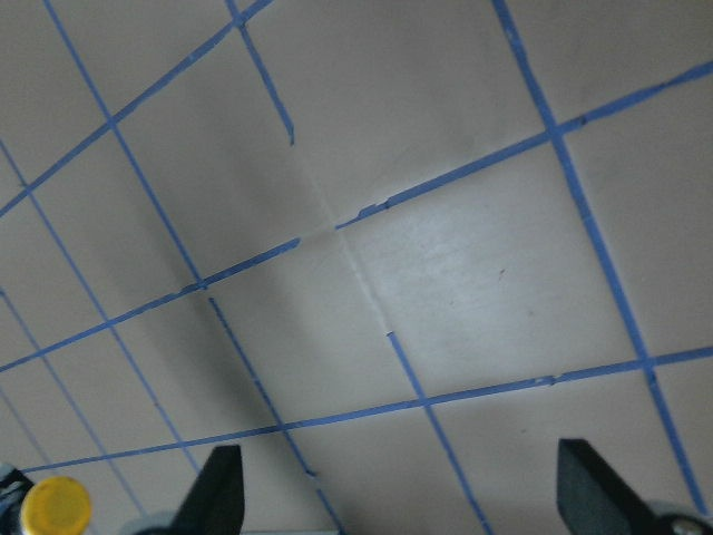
What's nearer the camera in this picture, the spot at pixel (21, 66) or the spot at pixel (155, 509)? Use a full sentence.
=> When the spot at pixel (21, 66) and the spot at pixel (155, 509) are compared by distance to the camera, the closer is the spot at pixel (21, 66).
how far away is the spot at pixel (126, 405) from the camera in this shot
(Unit: millimeters) Use a full sentence.
=> The distance between the lens and the spot at pixel (126, 405) is 915 mm.
Is it the case that the spot at pixel (618, 441) is closer to the camera than the spot at pixel (7, 23)?
=> yes
Find the depth of the spot at pixel (694, 177). (Unit: millimeters) Use a full sentence.
=> In this image, the depth of the spot at pixel (694, 177) is roughly 428 mm.
Depth to the spot at pixel (660, 21), please. (Unit: millimeters) Use a full sentence.
=> In this image, the depth of the spot at pixel (660, 21) is roughly 401 mm.
Distance between the spot at pixel (126, 405) and the spot at pixel (21, 66) please
(Unit: millimeters) Use a full sentence.
=> The distance from the spot at pixel (126, 405) to the spot at pixel (21, 66) is 562 mm.
